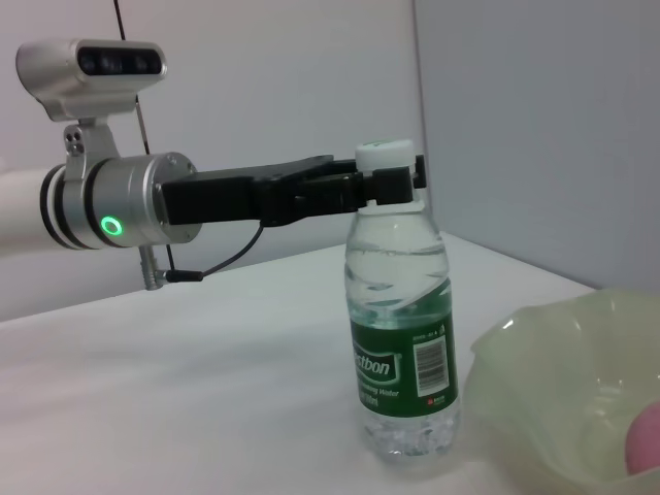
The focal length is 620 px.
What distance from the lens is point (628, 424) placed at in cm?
37.9

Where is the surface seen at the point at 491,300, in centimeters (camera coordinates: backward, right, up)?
(-58.5, 14.4, -4.8)

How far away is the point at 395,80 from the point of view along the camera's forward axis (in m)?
0.809

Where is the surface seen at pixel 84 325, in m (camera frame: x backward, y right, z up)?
(-0.635, -0.255, -0.077)

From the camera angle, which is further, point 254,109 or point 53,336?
point 254,109

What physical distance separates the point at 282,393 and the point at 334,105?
0.444m

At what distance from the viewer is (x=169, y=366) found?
1.718 feet

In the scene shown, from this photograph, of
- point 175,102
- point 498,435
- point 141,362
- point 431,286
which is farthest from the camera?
point 175,102

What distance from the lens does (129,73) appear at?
387 mm

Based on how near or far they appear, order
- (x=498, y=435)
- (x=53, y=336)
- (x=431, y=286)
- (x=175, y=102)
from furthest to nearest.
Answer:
(x=175, y=102)
(x=53, y=336)
(x=498, y=435)
(x=431, y=286)

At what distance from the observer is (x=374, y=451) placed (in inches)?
15.04

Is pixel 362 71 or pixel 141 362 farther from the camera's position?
pixel 362 71

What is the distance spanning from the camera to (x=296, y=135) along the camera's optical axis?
0.793m

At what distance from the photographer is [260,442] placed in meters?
0.403

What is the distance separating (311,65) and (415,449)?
0.539 metres

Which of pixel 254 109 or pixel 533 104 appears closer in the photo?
pixel 533 104

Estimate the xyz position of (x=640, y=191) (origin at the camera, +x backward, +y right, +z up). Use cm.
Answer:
(-53.1, 25.6, 4.9)

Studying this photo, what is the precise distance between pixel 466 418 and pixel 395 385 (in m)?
0.081

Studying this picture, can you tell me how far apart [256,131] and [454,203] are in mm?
268

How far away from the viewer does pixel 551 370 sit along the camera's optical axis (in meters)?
0.413

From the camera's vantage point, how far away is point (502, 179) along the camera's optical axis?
2.300ft

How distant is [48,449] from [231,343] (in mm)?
172

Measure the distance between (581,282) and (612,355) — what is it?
0.678 ft
